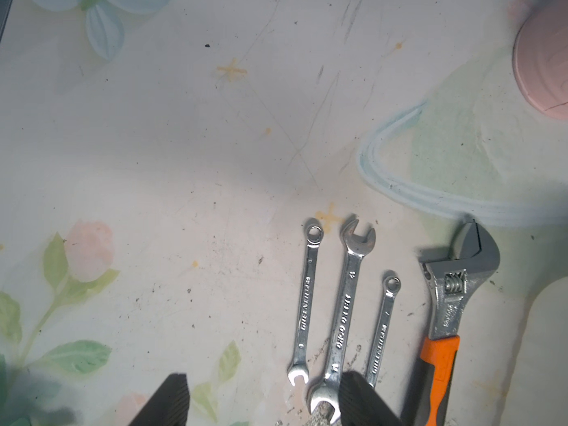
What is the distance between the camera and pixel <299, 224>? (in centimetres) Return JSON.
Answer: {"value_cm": 22.3}
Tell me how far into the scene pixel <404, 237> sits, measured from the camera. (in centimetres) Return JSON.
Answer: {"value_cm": 23.0}
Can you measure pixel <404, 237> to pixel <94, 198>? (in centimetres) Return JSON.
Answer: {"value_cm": 25.2}
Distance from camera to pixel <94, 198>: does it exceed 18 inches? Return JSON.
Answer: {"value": false}
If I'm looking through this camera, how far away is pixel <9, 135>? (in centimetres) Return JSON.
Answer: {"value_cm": 20.4}
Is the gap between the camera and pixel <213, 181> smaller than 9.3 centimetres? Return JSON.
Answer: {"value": false}
